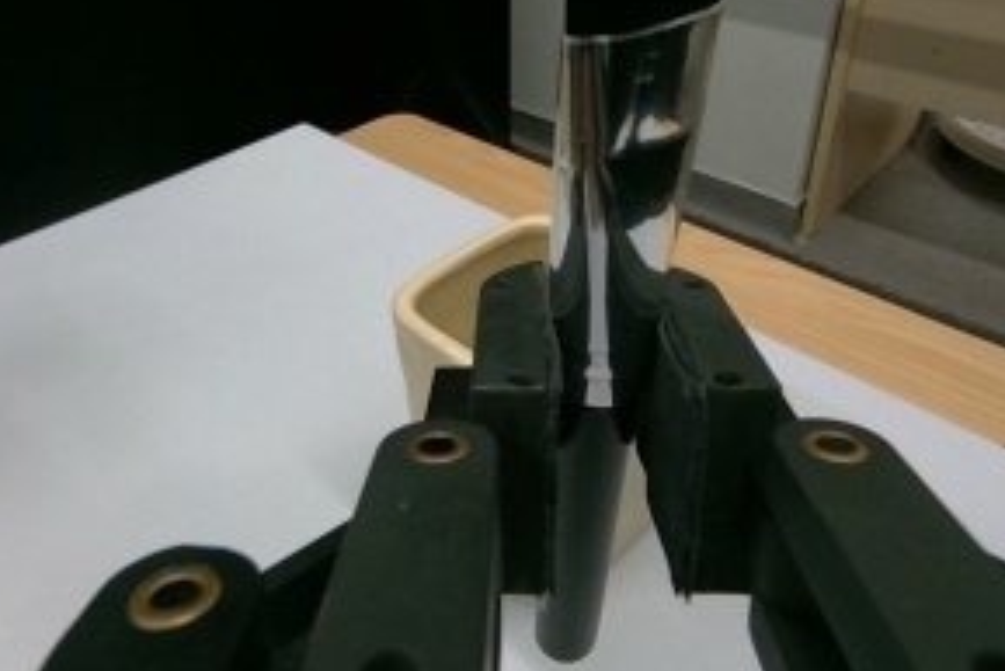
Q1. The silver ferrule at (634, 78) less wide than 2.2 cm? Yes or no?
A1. yes

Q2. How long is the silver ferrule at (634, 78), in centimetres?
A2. 4 cm

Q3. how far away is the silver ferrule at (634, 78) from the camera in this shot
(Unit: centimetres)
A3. 7 cm

